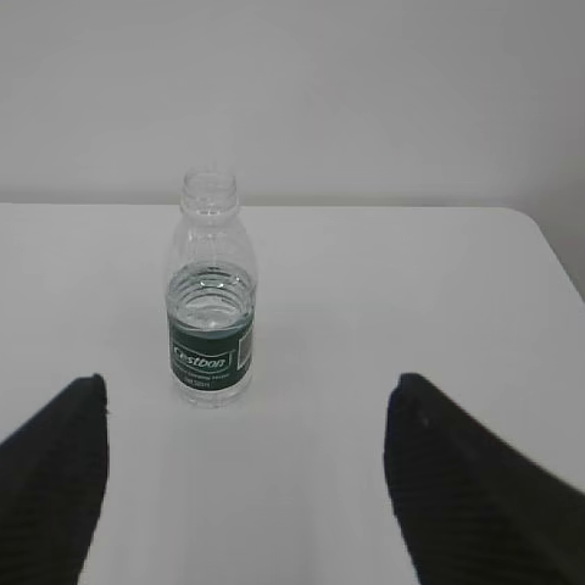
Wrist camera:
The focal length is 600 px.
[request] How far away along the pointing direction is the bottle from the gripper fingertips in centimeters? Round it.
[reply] It's 23 cm.
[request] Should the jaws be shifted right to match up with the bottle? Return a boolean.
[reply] false
